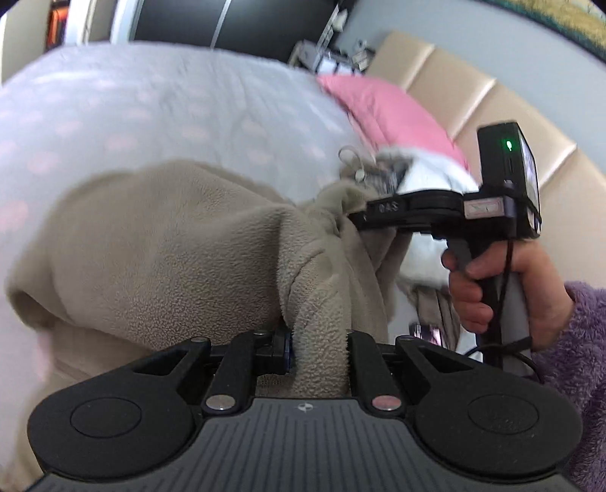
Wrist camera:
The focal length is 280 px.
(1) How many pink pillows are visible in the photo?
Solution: There is one pink pillow visible.
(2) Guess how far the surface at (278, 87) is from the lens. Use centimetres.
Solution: Around 102.4 cm.
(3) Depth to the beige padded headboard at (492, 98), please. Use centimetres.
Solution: Around 85.8 cm.
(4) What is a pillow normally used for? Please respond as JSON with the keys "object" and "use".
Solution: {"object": "pillow", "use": "supporting the head while resting or sleeping"}
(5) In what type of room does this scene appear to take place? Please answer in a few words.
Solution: A bedroom
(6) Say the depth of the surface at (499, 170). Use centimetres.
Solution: Around 17.3 cm.
